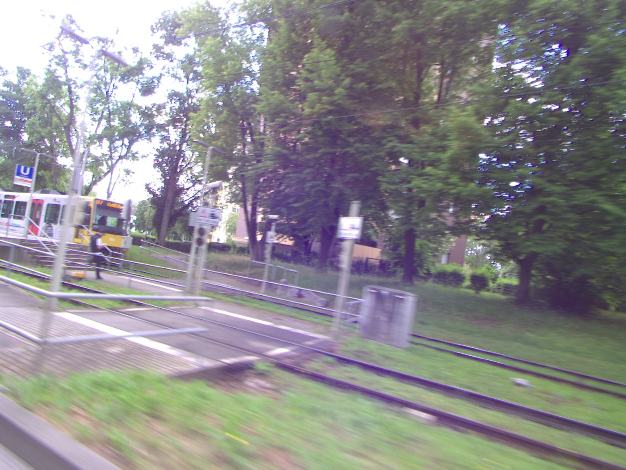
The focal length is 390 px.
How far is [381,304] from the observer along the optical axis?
9.44 m

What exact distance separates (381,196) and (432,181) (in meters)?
4.90

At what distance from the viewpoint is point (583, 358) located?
1147 centimetres

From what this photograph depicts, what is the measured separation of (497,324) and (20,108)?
44.5 metres

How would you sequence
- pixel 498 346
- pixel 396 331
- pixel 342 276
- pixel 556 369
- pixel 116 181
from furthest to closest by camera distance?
pixel 116 181
pixel 342 276
pixel 498 346
pixel 556 369
pixel 396 331

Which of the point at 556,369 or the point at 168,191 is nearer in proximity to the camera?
the point at 556,369

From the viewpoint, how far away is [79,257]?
16667mm

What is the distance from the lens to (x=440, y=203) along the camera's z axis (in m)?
14.8

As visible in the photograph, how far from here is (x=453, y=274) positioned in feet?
92.7

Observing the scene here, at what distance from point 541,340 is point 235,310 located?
10.0m

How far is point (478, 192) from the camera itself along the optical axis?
13717 millimetres

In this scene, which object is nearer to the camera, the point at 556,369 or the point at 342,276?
the point at 556,369

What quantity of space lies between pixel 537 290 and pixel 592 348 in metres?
8.41

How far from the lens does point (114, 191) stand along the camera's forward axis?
98.3 feet

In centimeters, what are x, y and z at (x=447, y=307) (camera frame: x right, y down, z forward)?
(549, 287, 1616)

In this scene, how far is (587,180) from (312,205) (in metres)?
10.8

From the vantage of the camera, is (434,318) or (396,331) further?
(434,318)

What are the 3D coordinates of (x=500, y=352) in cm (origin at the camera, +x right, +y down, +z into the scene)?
(544, 329, 1147)

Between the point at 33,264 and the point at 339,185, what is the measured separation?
13.3m

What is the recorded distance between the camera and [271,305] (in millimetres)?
14435

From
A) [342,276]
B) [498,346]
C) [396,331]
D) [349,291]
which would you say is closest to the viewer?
[396,331]

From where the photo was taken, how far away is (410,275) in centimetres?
2177

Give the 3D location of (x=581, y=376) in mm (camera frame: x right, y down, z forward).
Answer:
(6662, 3385, 9910)
